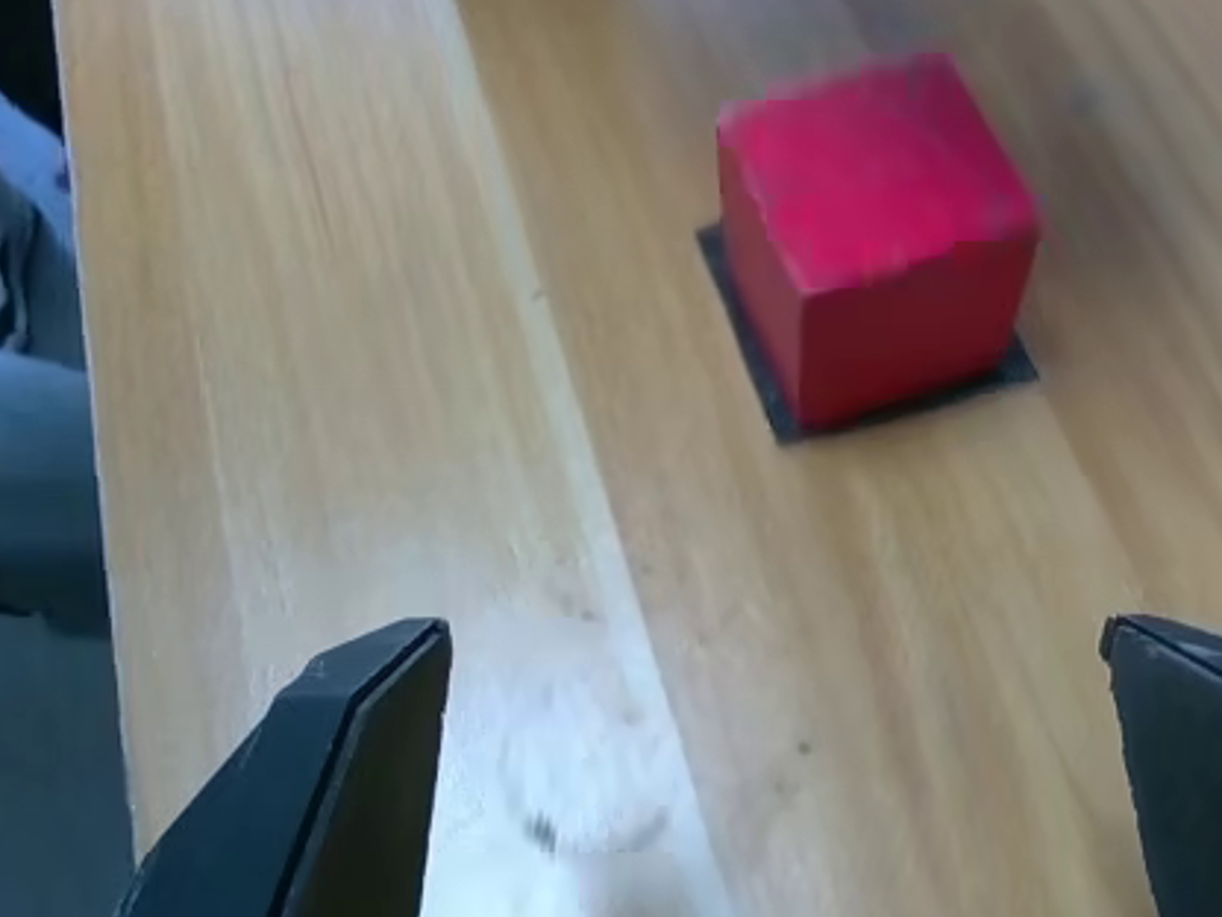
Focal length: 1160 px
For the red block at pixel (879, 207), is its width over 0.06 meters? no
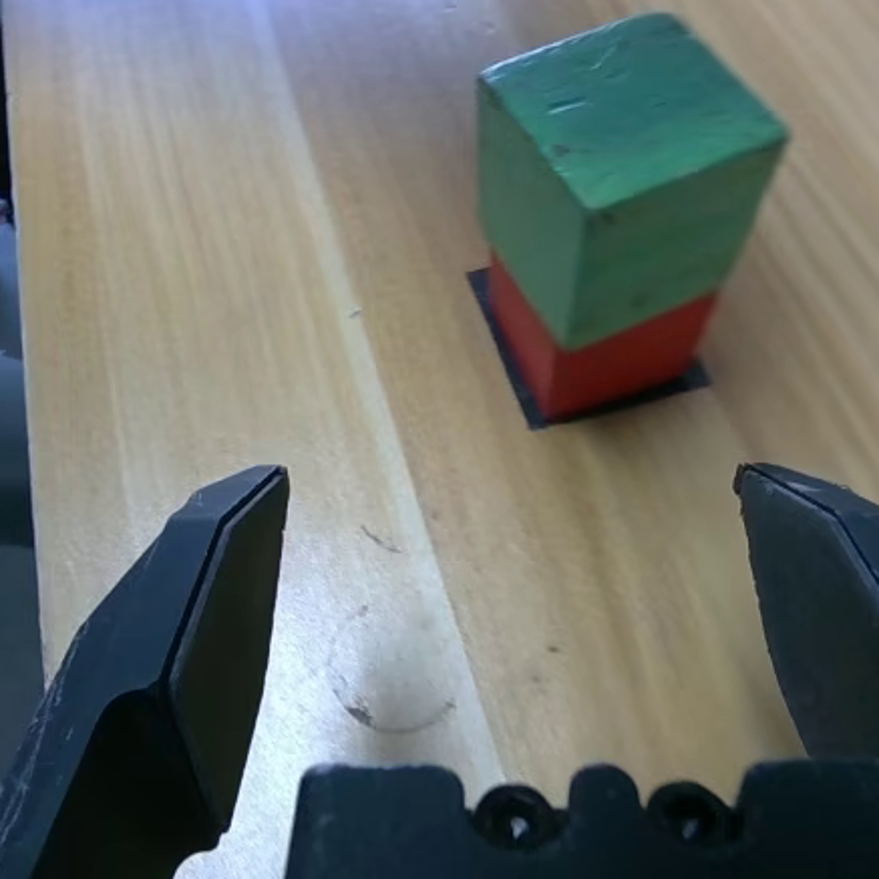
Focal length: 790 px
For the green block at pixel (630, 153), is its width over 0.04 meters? yes
